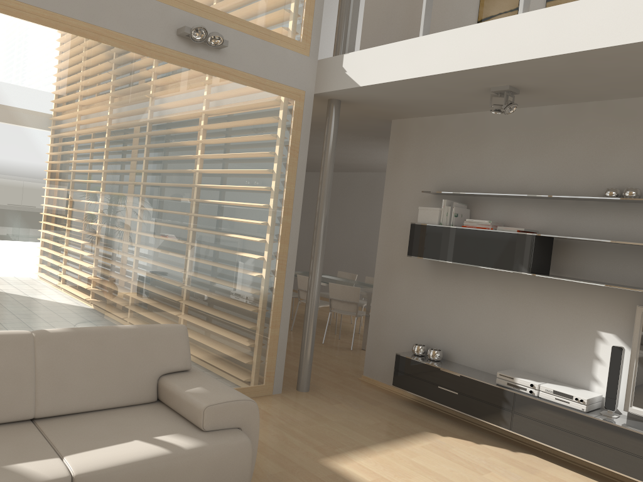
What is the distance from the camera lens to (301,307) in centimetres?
1016

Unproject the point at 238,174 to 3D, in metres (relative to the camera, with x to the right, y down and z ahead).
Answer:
(-0.67, -0.54, 4.52)

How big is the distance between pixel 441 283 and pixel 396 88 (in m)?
1.82

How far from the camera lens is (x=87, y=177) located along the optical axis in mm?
3743

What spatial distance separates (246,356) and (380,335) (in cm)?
154

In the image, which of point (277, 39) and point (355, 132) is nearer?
point (277, 39)

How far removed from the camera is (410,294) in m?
5.39

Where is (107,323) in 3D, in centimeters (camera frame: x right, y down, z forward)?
(-151, 58, 392)

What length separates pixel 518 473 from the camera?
3830mm

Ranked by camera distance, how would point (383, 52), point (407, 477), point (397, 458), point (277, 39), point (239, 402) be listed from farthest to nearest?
point (277, 39) → point (383, 52) → point (397, 458) → point (407, 477) → point (239, 402)

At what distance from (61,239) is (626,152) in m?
3.96

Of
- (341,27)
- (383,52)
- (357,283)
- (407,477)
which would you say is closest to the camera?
(407,477)

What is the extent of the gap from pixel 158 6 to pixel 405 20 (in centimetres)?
270

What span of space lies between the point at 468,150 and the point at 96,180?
3123 mm

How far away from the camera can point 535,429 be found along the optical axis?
406cm

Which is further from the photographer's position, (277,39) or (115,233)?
(277,39)

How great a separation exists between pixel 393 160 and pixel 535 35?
2.38 metres

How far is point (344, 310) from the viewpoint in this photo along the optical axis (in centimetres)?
722

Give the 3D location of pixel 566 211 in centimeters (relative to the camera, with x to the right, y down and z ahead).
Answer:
(189, -23, 430)

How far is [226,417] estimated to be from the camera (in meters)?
2.94

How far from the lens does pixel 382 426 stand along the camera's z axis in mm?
4460

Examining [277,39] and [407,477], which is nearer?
[407,477]

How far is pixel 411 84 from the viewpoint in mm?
4276
